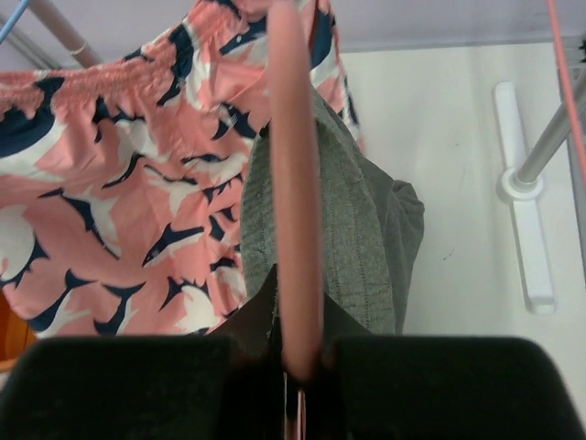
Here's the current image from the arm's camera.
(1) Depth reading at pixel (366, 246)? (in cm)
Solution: 24.2 cm.
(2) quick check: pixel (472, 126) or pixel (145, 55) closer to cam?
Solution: Pixel (145, 55).
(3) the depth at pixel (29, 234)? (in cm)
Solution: 33.9 cm.
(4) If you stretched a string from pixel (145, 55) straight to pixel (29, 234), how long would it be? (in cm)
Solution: 20.2 cm.
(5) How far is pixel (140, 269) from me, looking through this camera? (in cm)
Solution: 46.4 cm.
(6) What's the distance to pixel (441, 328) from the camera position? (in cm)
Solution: 49.3 cm.
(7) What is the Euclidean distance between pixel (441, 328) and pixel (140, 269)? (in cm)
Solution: 41.4 cm.
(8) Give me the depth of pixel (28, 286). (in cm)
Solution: 35.6 cm.
